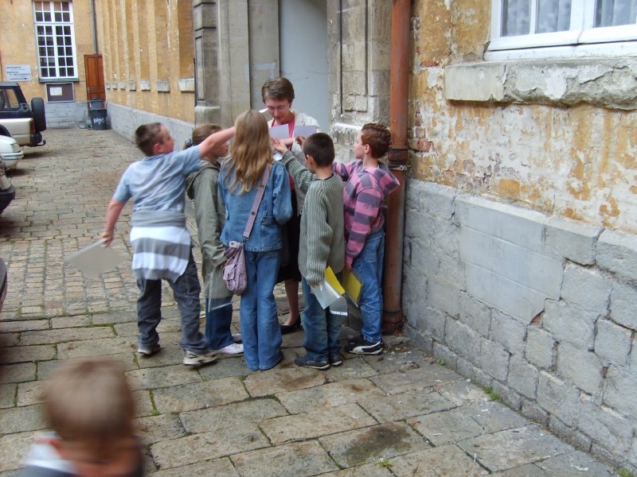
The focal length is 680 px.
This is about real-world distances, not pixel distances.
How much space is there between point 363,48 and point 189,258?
2047mm

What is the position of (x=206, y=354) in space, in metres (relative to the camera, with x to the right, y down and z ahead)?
(-0.77, 0.81, 4.71)

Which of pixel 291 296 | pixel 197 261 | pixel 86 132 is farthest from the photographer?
pixel 86 132

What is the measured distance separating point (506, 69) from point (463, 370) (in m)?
1.92

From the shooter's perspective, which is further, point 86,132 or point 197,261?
point 86,132

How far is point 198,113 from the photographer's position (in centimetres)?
995

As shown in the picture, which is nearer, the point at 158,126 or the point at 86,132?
the point at 158,126

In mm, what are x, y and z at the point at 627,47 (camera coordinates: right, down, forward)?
(1451, -900, 3207)

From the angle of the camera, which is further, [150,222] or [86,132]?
[86,132]

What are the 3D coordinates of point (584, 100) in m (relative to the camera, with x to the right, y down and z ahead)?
(1.28, -0.66, 3.28)

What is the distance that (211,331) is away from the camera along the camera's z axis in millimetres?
4906

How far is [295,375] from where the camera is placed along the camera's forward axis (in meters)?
4.51

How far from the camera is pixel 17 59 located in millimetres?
27469

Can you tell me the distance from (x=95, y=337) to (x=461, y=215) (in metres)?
2.94

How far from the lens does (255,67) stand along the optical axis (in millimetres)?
9211

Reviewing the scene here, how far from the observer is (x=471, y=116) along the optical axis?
4203mm

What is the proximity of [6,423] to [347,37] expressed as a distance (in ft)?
11.9

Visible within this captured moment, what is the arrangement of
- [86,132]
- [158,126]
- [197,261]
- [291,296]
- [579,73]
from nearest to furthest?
[579,73]
[158,126]
[291,296]
[197,261]
[86,132]

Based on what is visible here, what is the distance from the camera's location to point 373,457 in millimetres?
3467

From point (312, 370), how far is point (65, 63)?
2785cm

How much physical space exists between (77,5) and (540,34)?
93.9 ft

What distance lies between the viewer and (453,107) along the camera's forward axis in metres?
4.39

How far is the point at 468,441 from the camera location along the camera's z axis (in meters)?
3.59
